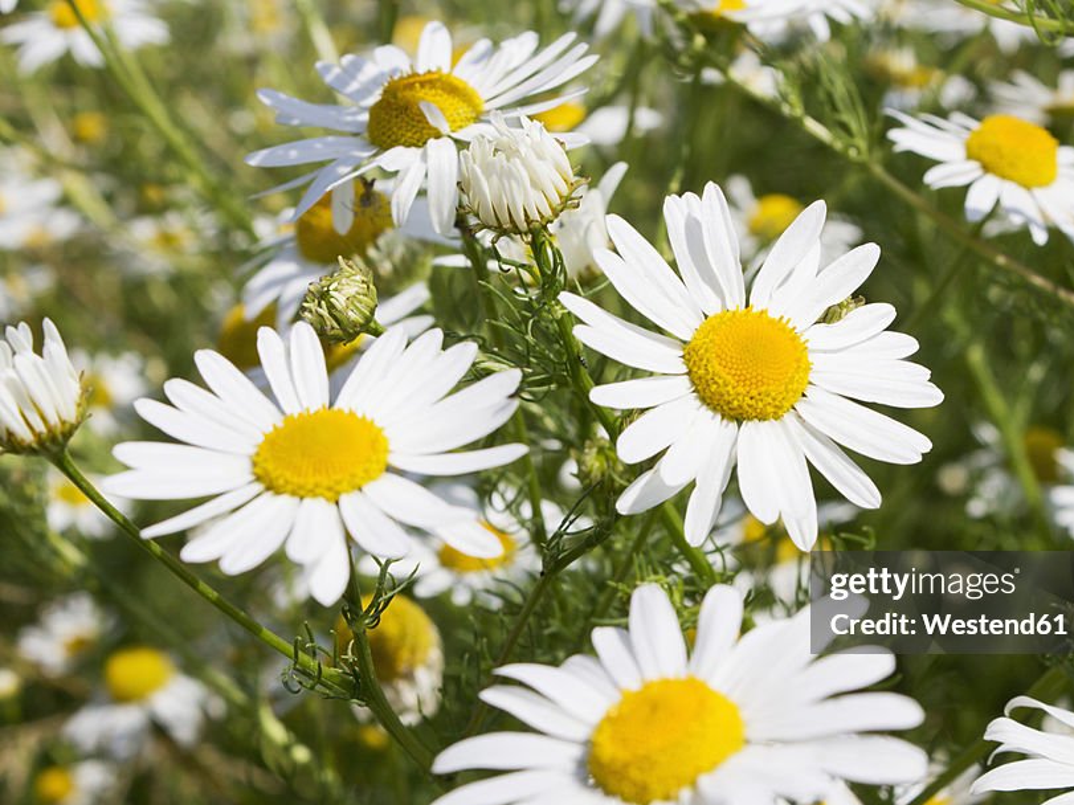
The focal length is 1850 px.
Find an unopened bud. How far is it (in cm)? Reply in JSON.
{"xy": [341, 302], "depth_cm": 16.8}
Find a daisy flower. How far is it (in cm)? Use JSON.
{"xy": [321, 453], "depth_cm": 16.0}
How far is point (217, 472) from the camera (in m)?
0.16
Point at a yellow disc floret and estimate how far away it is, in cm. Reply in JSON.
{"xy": [664, 739], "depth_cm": 14.6}
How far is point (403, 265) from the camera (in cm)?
21.4
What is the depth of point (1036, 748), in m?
0.17
